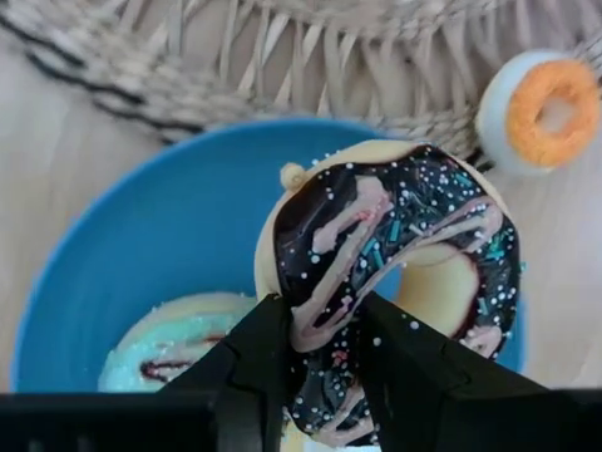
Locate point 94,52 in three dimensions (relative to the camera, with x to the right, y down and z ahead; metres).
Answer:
(-0.074, -0.062, 0.141)

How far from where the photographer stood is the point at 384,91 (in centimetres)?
17.1

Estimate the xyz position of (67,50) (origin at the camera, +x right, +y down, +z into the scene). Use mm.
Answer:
(-83, -62, 139)

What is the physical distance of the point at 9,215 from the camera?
0.489 ft

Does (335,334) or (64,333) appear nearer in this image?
(335,334)

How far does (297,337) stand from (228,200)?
0.083 meters

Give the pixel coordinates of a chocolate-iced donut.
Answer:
(406, 268)

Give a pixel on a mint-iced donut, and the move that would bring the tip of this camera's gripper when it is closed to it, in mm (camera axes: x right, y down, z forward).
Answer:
(169, 352), offset (-51, 24, 31)

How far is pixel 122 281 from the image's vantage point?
15.5cm

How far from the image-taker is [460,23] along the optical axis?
17.3 cm

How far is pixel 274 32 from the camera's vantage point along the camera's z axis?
15.6 centimetres

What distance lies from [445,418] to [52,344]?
146 millimetres

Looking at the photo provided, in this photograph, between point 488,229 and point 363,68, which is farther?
point 363,68

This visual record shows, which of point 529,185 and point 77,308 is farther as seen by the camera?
point 529,185

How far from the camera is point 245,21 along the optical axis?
0.153m

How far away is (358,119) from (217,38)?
0.210 feet

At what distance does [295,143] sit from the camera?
0.527 feet

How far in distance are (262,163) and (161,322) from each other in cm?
7.2

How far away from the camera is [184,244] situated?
0.160 metres
